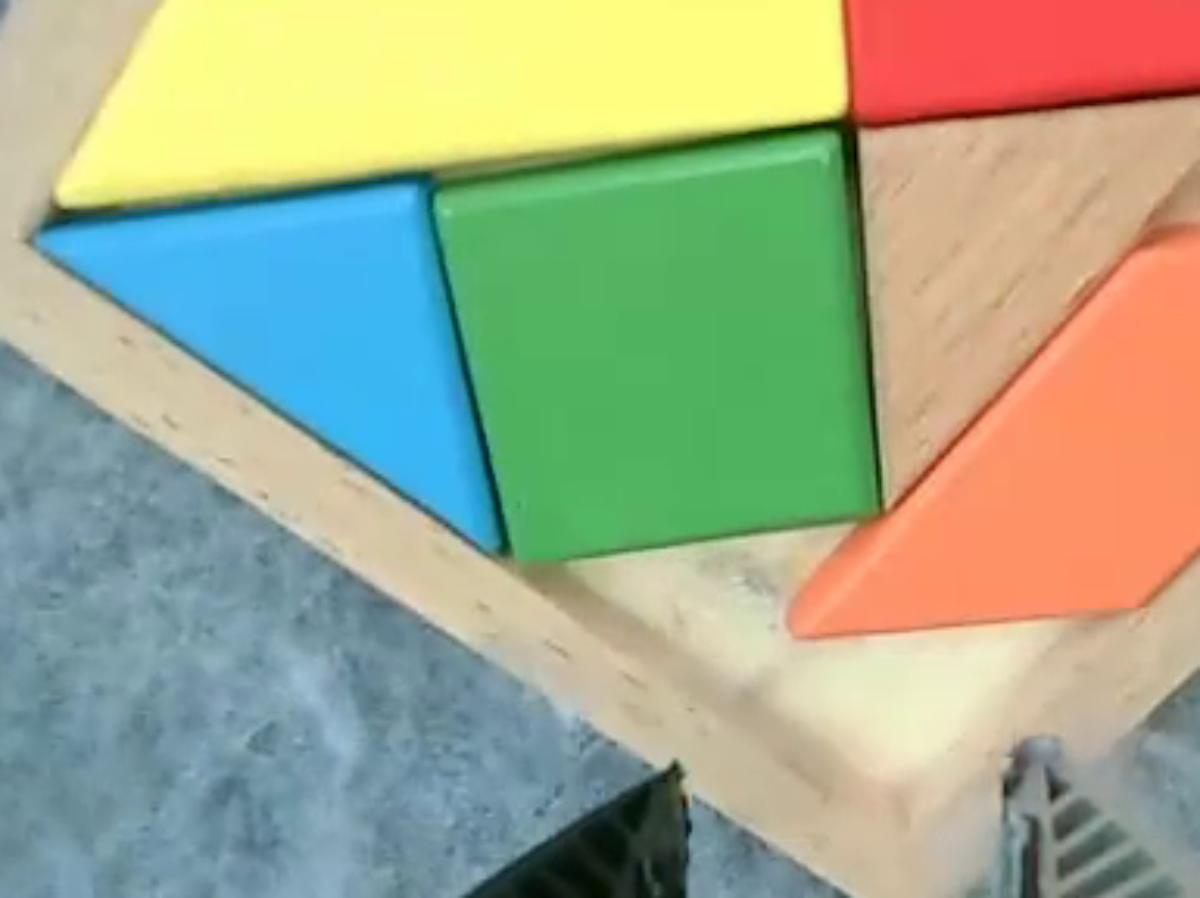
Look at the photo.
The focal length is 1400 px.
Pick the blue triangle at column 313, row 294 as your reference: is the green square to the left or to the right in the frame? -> right
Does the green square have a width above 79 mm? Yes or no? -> no
